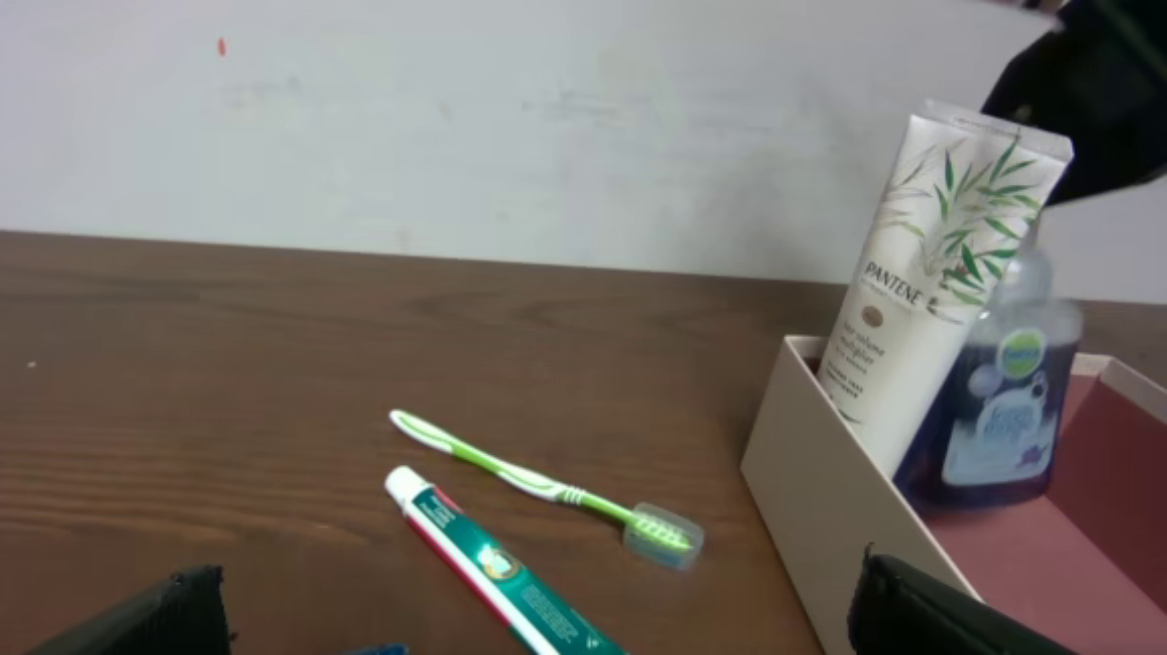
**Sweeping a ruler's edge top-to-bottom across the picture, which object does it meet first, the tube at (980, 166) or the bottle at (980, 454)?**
The tube

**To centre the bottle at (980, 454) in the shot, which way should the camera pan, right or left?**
Right

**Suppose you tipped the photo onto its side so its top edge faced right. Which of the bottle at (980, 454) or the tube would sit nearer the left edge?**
The bottle

